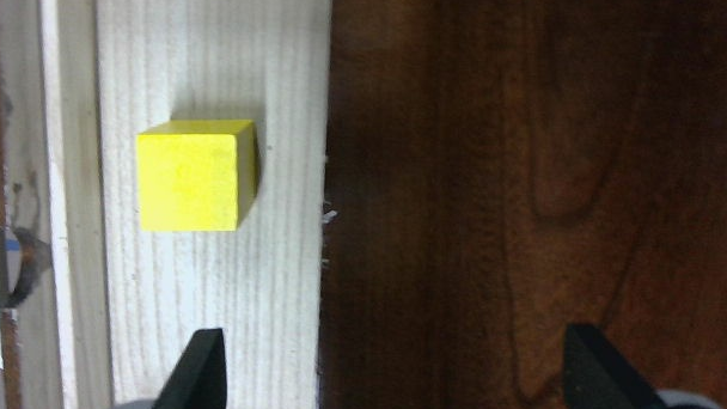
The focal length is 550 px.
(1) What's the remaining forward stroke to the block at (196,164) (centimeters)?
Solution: About 12.0 centimeters.
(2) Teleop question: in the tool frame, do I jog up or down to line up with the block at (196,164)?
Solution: Move up.
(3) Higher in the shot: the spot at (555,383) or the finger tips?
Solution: The finger tips are higher in the shot.
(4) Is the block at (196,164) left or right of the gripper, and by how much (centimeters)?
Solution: Just about 8.9 centimeters to the left.
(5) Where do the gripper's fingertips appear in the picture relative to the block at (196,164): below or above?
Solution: In the picture, the gripper's fingertips are below the block at (196,164).
